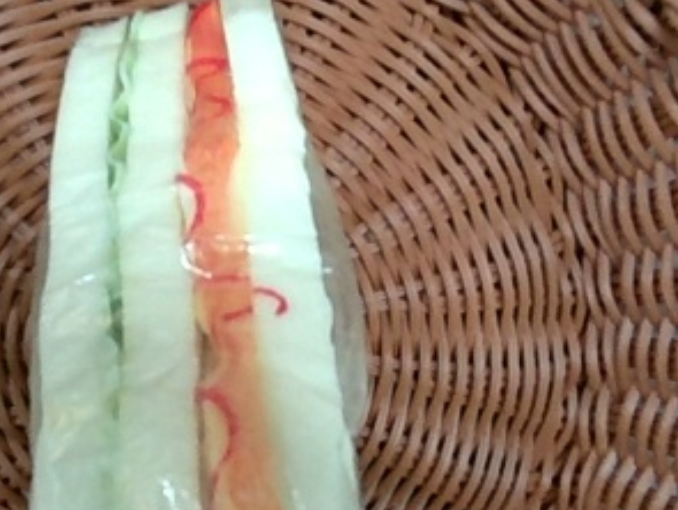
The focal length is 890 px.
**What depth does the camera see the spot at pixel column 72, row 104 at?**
171 mm

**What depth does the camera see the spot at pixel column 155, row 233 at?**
148 mm

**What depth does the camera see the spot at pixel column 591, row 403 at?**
240 mm

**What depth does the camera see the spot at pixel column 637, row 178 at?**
220 mm

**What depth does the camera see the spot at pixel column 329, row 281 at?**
152 mm

